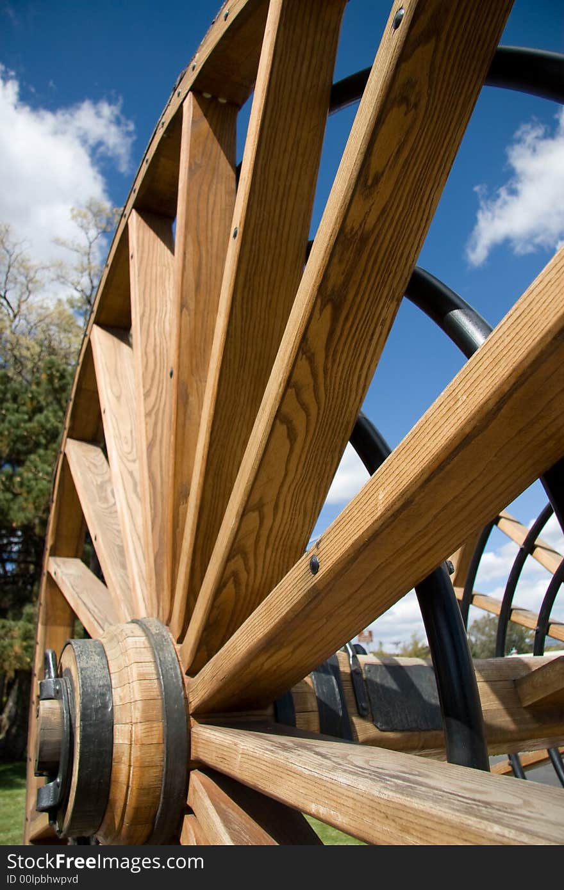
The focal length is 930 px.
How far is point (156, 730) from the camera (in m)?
2.107
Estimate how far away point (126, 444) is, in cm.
310.4
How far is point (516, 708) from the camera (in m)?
2.464
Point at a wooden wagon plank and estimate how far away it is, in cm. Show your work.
Location: (197, 281)
Edges: (172, 584), (211, 96)
Apparent span = √((211 − 172)² + (584 − 96)²) = 490 px
True span ≈ 134.5 cm
Depth = focal length × true span / apparent span = 930 × 134.5 / 490 = 255.3 cm
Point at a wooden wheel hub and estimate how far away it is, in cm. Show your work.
Location: (114, 738)
Edges: (109, 843), (123, 624)
Apparent span = √((123 − 109)² + (843 − 624)²) = 219 px
True span ≈ 51.1 cm
Depth = focal length × true span / apparent span = 930 × 51.1 / 219 = 217.0 cm
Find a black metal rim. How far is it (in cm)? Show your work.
Location: (171, 734)
Edges: (159, 621), (171, 842)
Apparent span = √((171 − 159)² + (842 − 621)²) = 221 px
True span ≈ 50.3 cm
Depth = focal length × true span / apparent span = 930 × 50.3 / 221 = 211.7 cm
